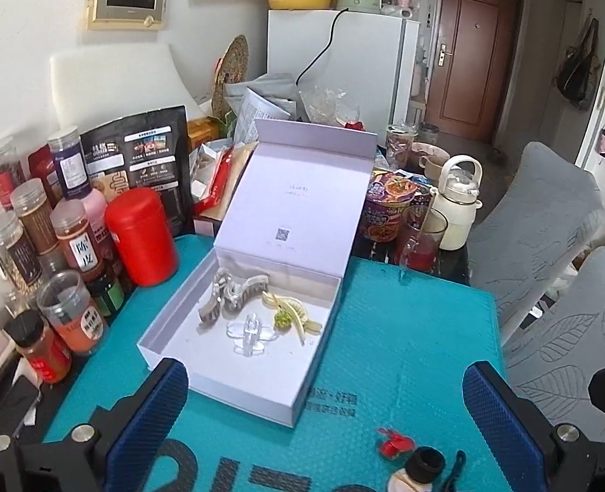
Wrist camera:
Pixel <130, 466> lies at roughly 2.5 inches from the camera.
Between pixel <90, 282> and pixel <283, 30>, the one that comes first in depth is pixel <90, 282>.
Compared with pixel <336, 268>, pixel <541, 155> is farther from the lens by 10.2 inches.
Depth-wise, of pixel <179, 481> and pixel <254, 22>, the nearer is pixel <179, 481>.
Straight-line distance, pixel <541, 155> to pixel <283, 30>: 36.1 inches.
